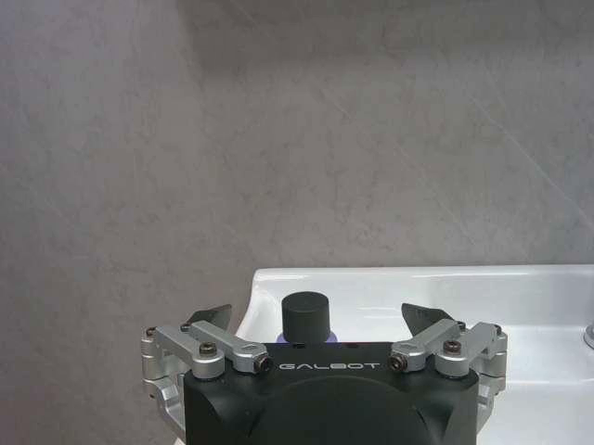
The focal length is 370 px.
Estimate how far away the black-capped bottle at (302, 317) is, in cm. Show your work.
Actual size ≈ 3.2 cm
Edges: (282, 318), (329, 317)
Size in pixels = √((329 − 282)² + (318 − 317)²) = 47 px
Distance from the camera = focal length × actual size / size in pixels = 370 × 3.2 / 47 = 25.2 cm
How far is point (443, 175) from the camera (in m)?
0.421
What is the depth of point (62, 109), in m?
0.457
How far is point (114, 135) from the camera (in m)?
0.457
